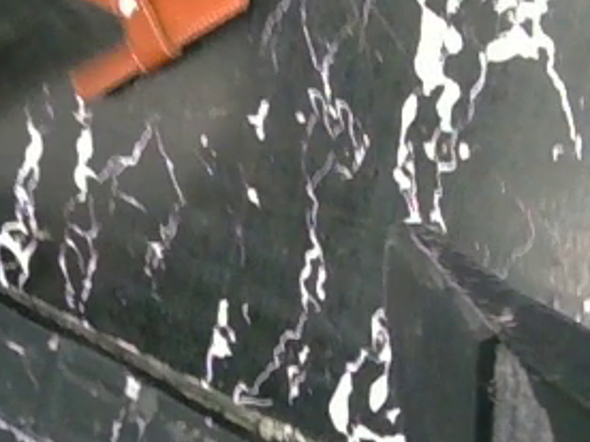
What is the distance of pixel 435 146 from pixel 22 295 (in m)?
0.246

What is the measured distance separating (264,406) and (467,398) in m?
0.338

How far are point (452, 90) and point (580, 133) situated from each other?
5.1cm

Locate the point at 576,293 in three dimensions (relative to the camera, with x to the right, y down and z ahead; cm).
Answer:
(10.4, 2.6, 35.7)

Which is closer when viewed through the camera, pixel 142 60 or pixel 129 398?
pixel 142 60

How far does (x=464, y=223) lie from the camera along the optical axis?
373mm

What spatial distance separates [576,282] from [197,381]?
184 mm

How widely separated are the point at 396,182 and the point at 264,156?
62 mm

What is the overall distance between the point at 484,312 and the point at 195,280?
1.120ft

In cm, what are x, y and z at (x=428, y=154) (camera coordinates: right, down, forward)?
(5.3, -2.7, 37.4)

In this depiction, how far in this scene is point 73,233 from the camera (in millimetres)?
467

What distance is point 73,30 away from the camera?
0.295 metres

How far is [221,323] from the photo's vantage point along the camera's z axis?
0.434 metres

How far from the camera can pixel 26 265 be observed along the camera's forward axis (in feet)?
1.594

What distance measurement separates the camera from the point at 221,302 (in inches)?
17.03

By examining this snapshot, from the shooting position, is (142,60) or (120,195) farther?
(120,195)

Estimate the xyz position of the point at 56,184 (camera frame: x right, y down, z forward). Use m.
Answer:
(-0.122, -0.019, 0.467)

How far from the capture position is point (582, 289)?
35.6cm

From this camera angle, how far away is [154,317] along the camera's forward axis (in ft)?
1.481

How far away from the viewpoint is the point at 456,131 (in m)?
0.367
